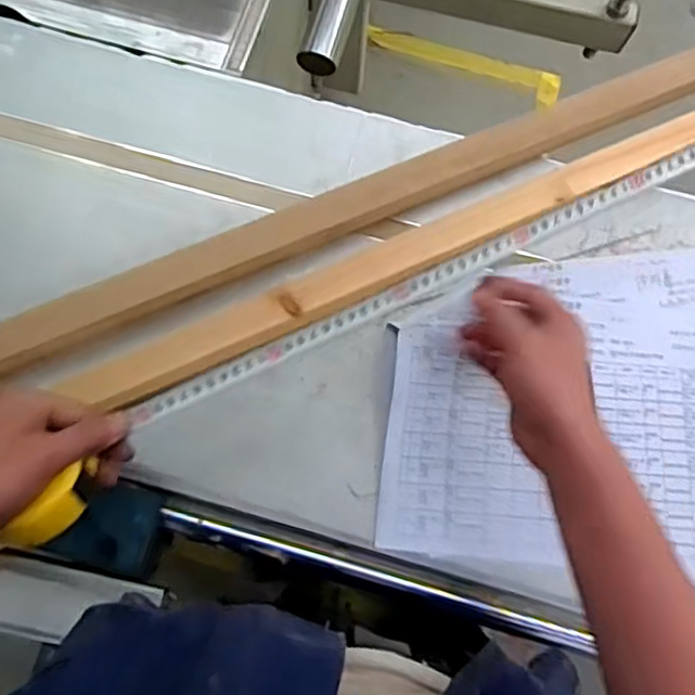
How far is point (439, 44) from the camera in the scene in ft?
5.311

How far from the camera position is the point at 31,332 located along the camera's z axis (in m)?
0.595

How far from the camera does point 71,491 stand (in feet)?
1.612

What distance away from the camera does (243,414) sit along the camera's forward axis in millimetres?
624

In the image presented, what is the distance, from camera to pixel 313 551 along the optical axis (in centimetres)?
62.1

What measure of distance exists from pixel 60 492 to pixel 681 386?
1.603 ft

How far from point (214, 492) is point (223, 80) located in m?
0.375

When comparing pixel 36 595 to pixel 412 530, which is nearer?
pixel 412 530

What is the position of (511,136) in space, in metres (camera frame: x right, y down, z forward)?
(0.148, -0.191, 0.625)

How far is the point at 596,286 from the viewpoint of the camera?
0.633 metres

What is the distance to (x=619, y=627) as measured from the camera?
1.366 ft

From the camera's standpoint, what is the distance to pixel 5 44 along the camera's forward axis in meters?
0.669

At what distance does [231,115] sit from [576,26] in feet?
2.033

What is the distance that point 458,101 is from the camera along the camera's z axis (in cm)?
168.9

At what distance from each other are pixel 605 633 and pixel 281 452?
0.284m

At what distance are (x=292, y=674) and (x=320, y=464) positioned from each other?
10.55 inches

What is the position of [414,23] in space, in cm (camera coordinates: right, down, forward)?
(15.9, -76.5, 158.9)

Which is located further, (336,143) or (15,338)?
(336,143)

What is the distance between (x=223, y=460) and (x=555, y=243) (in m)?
0.341

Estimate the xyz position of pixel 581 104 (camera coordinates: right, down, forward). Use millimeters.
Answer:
(217, -225, 634)
